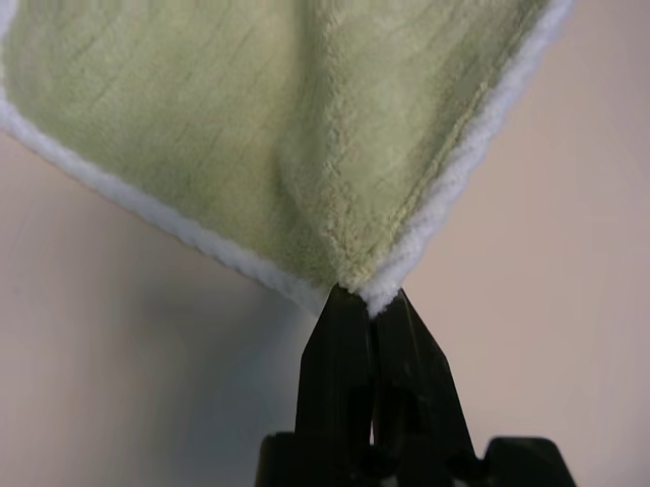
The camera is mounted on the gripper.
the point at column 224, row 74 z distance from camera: 15 centimetres
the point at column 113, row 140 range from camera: 15 centimetres
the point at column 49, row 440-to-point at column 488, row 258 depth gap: 3 centimetres
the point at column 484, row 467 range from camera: 6 centimetres
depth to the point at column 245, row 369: 16 centimetres
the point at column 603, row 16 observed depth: 21 centimetres
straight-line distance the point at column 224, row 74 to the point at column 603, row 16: 20 centimetres
